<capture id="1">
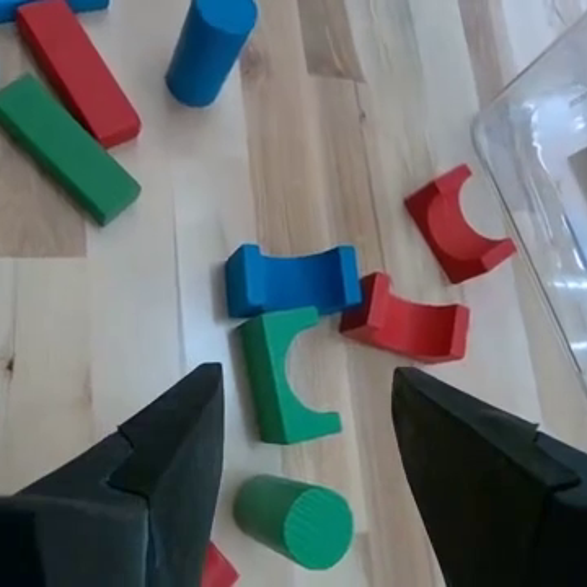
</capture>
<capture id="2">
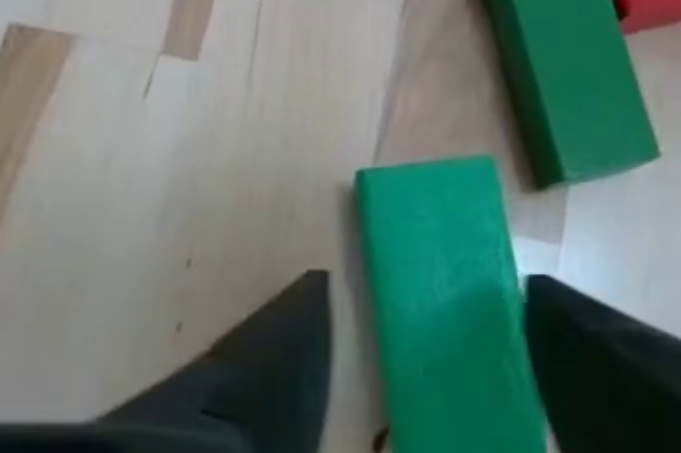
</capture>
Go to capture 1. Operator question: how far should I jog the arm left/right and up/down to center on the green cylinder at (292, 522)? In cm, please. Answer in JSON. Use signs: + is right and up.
{"right_cm": -0.2, "up_cm": -9.1}
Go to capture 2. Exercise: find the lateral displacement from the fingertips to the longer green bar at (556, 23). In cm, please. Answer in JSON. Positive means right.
{"right_cm": 2.7}
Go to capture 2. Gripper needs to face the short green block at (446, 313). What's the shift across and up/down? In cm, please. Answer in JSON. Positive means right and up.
{"right_cm": 0.2, "up_cm": -0.9}
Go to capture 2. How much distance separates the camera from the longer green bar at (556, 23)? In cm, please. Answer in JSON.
{"answer_cm": 13.3}
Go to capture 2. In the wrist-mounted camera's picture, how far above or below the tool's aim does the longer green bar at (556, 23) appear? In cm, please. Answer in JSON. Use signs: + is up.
{"up_cm": 4.4}
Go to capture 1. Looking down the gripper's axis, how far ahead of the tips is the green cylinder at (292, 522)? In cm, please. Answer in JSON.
{"answer_cm": 5.7}
